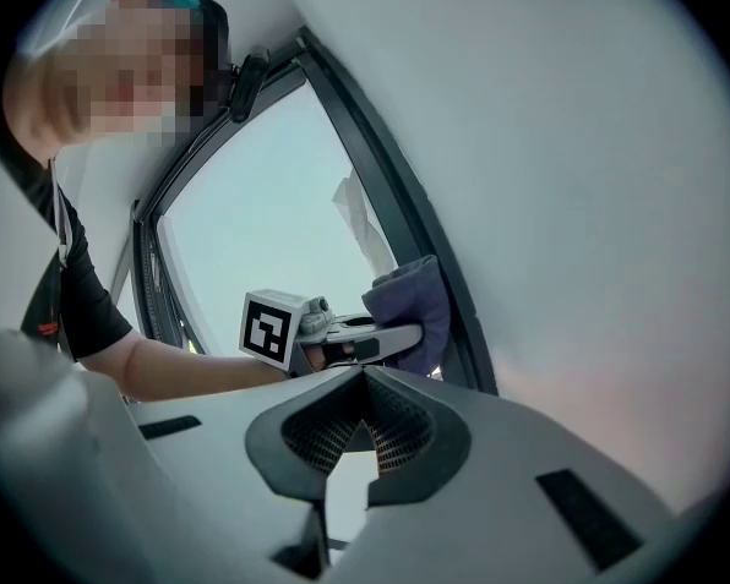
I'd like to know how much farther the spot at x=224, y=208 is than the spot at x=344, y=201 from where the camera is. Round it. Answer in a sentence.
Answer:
Seen from the camera, the spot at x=224, y=208 lies further off than the spot at x=344, y=201 by about 9 centimetres.
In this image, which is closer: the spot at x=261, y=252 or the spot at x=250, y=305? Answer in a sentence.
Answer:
Checking the spot at x=261, y=252 against the spot at x=250, y=305, the one with less depth is the spot at x=250, y=305.
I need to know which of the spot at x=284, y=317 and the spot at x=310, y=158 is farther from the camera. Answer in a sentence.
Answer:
Between the spot at x=284, y=317 and the spot at x=310, y=158, the one lying at greater depth is the spot at x=310, y=158.
